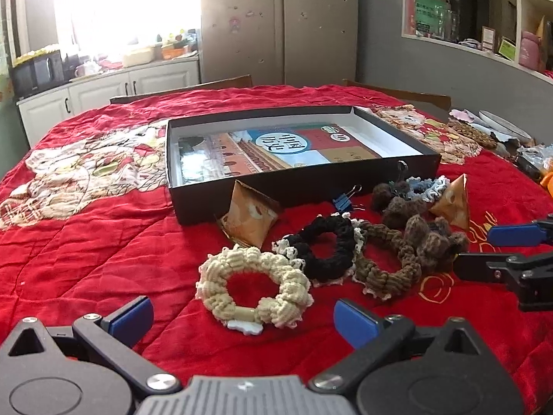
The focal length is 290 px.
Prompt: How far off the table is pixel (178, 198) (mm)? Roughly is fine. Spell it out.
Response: Thirty millimetres

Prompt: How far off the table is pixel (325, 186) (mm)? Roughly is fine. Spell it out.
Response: Seventeen millimetres

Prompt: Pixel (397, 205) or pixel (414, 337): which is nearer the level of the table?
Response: Pixel (397, 205)

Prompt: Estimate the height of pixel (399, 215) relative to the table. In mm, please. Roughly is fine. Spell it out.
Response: Seventeen millimetres

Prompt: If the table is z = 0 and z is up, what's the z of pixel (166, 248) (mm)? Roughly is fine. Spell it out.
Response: Zero millimetres

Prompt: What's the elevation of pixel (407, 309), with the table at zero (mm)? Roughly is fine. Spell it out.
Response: Zero millimetres

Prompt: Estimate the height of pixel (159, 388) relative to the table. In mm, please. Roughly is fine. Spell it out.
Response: Ninety-five millimetres

